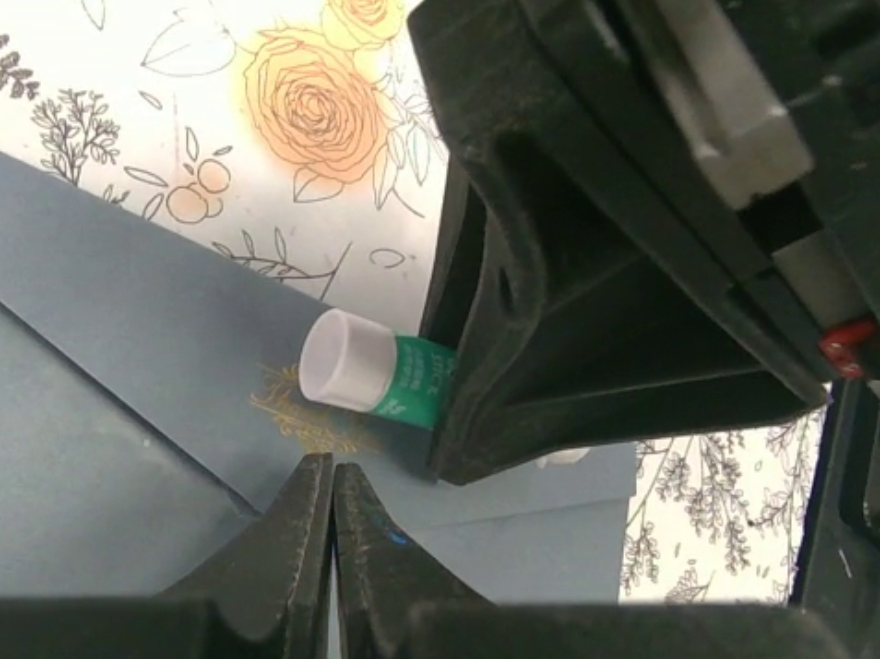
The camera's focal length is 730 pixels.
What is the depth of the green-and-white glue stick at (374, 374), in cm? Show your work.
Real size ≈ 1.8 cm
Endpoints: (365, 412), (386, 328)
Size in pixels = sqrt((386 - 365)^2 + (412 - 328)^2) = 87 px
Distance from the camera = focal length * real size / size in pixels = 730 * 1.8 / 87 = 15.1 cm
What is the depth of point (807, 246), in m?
0.091
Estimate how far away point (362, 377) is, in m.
0.147
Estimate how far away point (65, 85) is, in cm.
15.5
